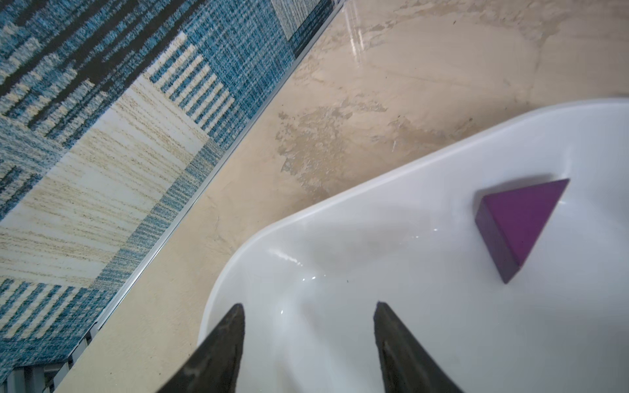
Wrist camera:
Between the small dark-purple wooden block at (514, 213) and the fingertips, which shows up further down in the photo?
the fingertips
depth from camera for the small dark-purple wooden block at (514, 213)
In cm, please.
12.4
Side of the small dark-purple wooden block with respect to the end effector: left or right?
right
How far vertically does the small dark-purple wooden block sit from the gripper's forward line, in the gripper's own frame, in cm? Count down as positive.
-2.4
